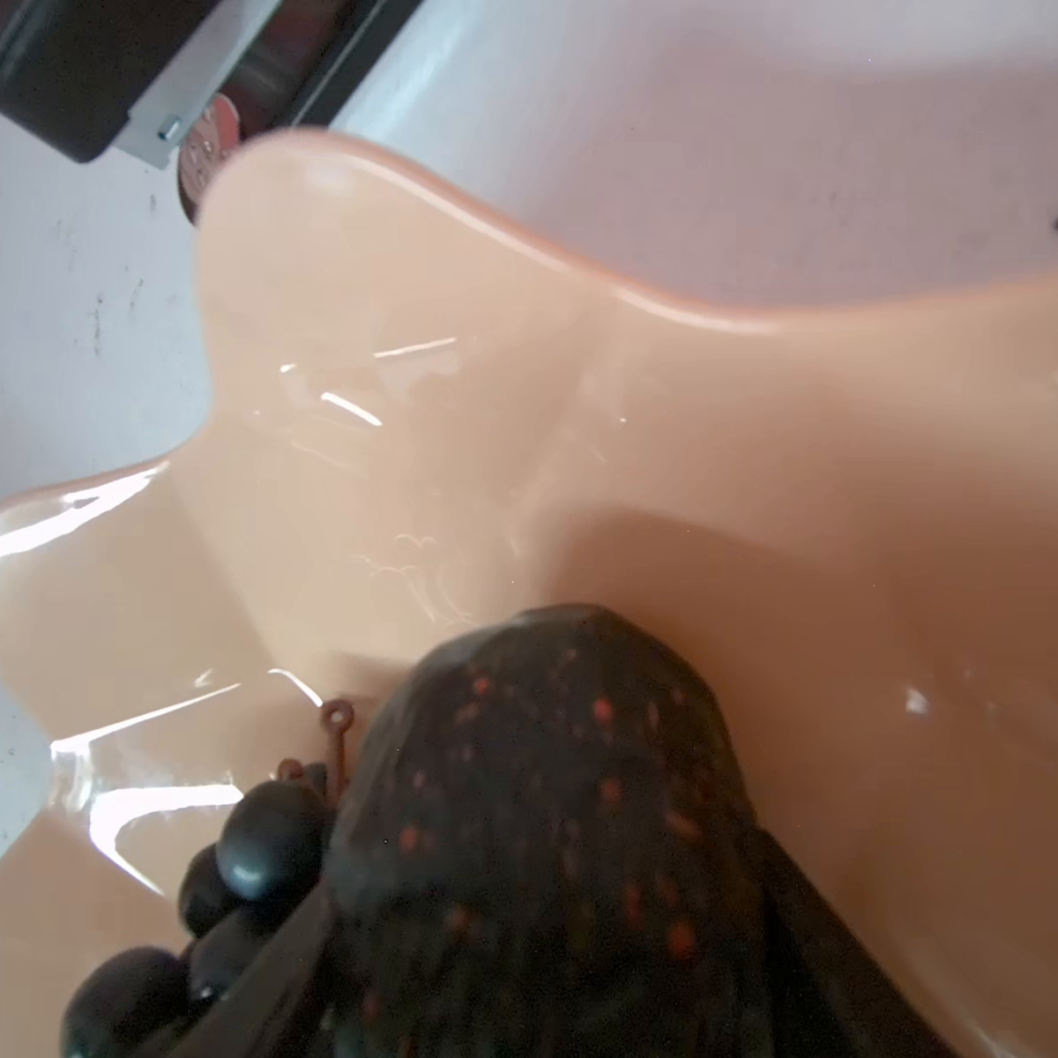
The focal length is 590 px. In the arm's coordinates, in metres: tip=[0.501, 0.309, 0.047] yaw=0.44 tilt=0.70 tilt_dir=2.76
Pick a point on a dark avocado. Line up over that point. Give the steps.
Dark avocado: pixel (554, 778)
Where the gripper would land: (625, 800)
Gap right in the picture ≈ 0.014 m, ignoring height (the point only appears left of the landing spot because of the viewpoint)
Gap up in the picture ≈ 0.023 m
Picture right, in the arm's axes = (cos(yaw), sin(yaw)) = (cos(0.44), sin(0.44)) = (0.905, 0.426)
Picture up, in the arm's axes = (-sin(yaw), cos(yaw)) = (-0.426, 0.905)
Move = gap right * picture right + gap up * picture up = 0.014 * (0.905, 0.426) + 0.023 * (-0.426, 0.905) = (0.003, 0.027) m
Goal = tip + move = (0.501, 0.309) + (0.003, 0.027) = (0.504, 0.336) m
Length of the move = sqrt(0.003^2 + 0.027^2) = 0.027 m
Already lined up (within 0.02 m)? 0.027 >= 0.02, so no
